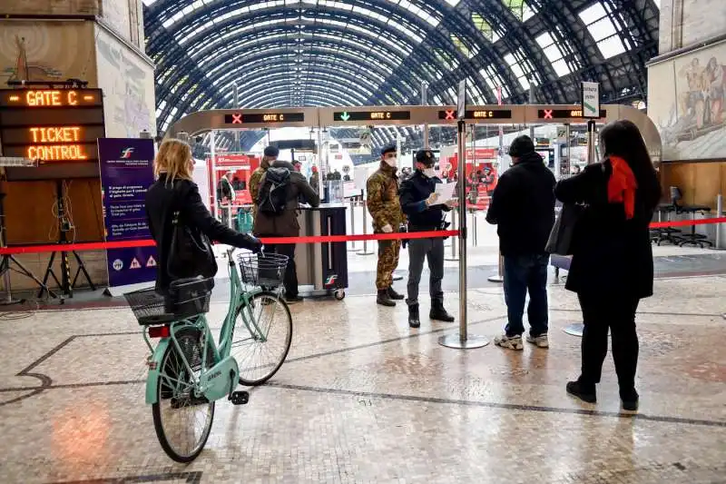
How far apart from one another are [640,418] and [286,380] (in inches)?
86.1

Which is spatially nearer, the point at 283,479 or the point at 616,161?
the point at 283,479

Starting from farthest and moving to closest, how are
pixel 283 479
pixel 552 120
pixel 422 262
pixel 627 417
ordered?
pixel 552 120
pixel 422 262
pixel 627 417
pixel 283 479

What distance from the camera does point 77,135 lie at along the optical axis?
7.44m

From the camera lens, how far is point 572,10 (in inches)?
985

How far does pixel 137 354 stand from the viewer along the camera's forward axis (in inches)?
189

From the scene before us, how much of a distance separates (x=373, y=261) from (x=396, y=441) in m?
6.93

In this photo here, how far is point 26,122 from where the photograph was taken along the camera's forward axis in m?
7.30

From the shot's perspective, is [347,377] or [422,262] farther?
[422,262]

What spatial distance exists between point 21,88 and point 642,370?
7.40 meters

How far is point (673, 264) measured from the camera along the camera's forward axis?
29.3 feet

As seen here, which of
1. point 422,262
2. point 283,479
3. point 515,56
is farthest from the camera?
point 515,56

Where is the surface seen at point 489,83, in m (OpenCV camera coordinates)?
(7.47, -9.37, 35.09)

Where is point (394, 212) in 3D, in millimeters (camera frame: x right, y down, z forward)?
(323, -300, 6145)

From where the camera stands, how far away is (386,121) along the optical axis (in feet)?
35.0

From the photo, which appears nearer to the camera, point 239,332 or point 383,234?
point 239,332

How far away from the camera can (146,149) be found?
7.57 meters

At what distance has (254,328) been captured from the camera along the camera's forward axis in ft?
12.5

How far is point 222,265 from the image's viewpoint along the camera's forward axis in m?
10.4

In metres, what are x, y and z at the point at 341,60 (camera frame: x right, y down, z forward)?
(-1.73, -14.70, 48.16)

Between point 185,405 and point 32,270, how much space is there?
6.22m

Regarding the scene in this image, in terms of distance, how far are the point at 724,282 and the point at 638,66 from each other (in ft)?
63.7

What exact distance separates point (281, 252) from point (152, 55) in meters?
29.9
